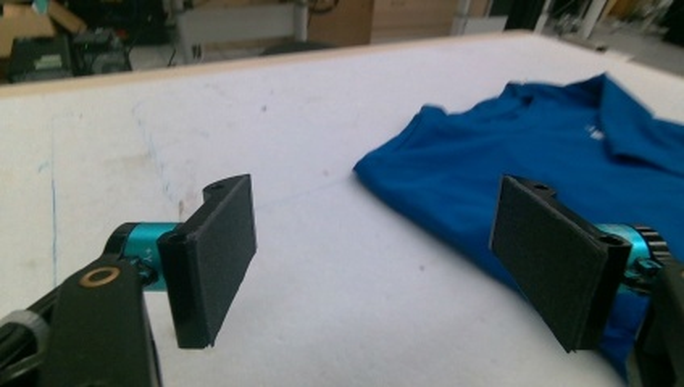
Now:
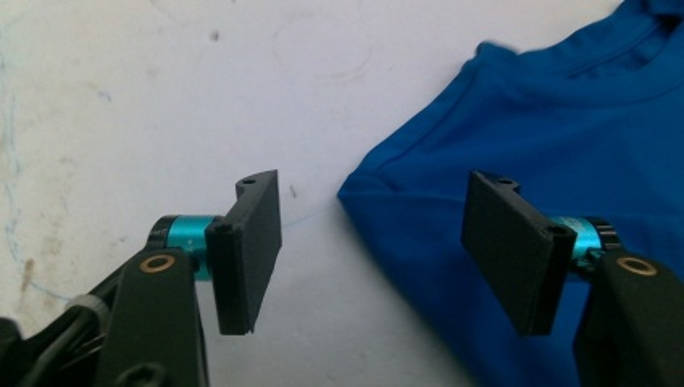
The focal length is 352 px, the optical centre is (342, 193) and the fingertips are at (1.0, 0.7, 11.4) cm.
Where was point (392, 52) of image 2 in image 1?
[372, 114]
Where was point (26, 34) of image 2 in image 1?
[149, 108]
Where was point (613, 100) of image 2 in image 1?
[501, 132]
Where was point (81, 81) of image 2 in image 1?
[188, 128]
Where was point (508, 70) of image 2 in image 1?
[441, 117]
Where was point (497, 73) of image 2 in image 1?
[434, 117]
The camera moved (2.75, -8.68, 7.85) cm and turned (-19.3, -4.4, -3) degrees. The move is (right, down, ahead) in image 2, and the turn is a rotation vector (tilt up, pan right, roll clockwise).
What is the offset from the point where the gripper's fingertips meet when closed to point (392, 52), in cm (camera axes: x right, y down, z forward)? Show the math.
In image 1: (372, 114)
Lens distortion: small
With the camera's turn undone = (372, 114) rotated by (19.3, 4.4, 3) degrees = (415, -25)
Shift in y = -25 - 52 = -77 px
Pixels from centre = -25 - 193 = -218 px
Depth = (focal length * move down - pixels from centre * move ahead) / shift = (352 * (-8.68) - (-218) * 7.85) / (-77) = (-3055.36 - (-1711.3)) / (-77) = -1344.06 / (-77) = 17.5 cm
Right of the camera = (x - centre x) * depth / focal length = (392 - 342) * 17.5 / 352 = 2.5 cm
Down from the camera = (y - centre y) * depth / focal length = (52 - 193) * 17.5 / 352 = -7.0 cm
From the fingertips = (right, down, depth) - fingertips = (2.5, -7.0, 17.5) - (1.0, 0.7, 11.4) = (1.5, -7.7, 6.1) cm
If I closed now, would that point be between the fingertips? no
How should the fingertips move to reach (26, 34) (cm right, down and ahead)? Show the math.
In image 1: (149, 108)
Lens distortion: small
With the camera's turn undone = (149, 108) rotated by (19.3, 4.4, 3) degrees = (164, -39)
Shift in x = 164 - 26 = 138 px
Pixels from centre = 164 - 342 = -178 px
Depth = (focal length * move right - pixels from centre * move ahead) / shift = (352 * 2.75 - (-178) * 7.85) / 138 = (968 - (-1397.3)) / 138 = 2365.3 / 138 = 17.1 cm
Right of the camera ≈ -15.5 cm
Down from the camera ≈ -7.9 cm
From the fingertips = (right, down, depth) - fingertips = (-15.5, -7.9, 17.1) - (1.0, 0.7, 11.4) = (-16.5, -8.6, 5.7) cm
If I closed now, would that point be between the fingertips? no
